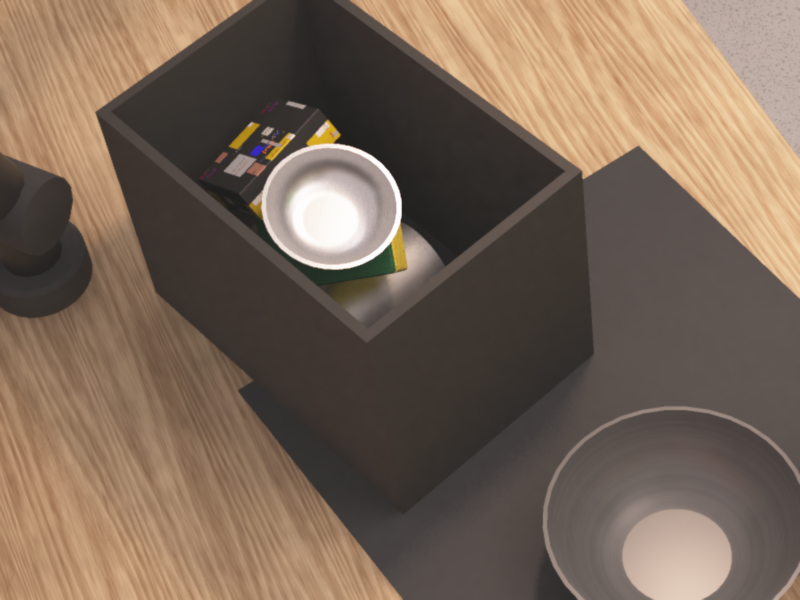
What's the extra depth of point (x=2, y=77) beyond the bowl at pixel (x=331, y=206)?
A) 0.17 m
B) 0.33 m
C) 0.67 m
B
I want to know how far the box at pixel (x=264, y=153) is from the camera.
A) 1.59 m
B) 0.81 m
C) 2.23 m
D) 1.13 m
A
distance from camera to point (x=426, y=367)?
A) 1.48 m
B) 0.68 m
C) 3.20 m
A
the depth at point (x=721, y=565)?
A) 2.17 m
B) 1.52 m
B
